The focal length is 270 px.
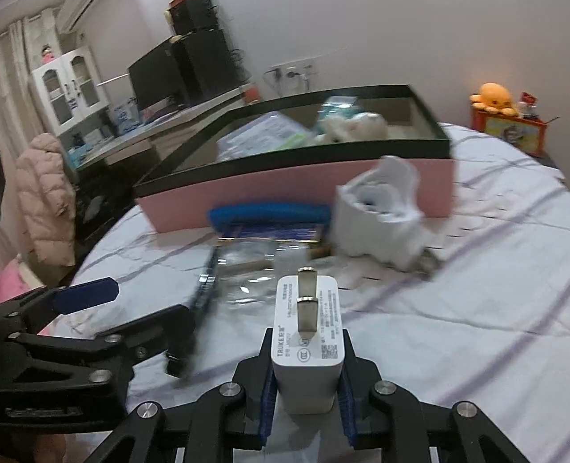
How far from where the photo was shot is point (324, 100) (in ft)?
1.182

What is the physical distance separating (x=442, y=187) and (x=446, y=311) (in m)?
0.088

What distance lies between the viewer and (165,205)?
244mm

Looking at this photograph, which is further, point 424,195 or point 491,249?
point 424,195

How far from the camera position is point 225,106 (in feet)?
3.981

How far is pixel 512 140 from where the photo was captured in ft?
2.565

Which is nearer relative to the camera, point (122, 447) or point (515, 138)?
point (122, 447)

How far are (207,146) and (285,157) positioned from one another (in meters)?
0.216

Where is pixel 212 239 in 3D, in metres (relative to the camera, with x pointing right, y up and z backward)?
(-0.062, -0.006, -0.228)

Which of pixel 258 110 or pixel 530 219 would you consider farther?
pixel 258 110

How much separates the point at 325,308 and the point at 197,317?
10.0cm

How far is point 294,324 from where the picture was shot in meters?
0.083

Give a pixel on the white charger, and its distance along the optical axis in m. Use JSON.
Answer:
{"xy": [307, 341], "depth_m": 0.079}

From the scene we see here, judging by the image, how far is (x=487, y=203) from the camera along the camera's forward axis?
172mm

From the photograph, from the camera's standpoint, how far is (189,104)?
1212 millimetres

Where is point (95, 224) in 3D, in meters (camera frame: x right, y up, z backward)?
(-1.317, 0.097, -1.581)

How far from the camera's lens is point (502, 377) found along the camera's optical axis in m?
0.080

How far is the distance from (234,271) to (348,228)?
0.255ft
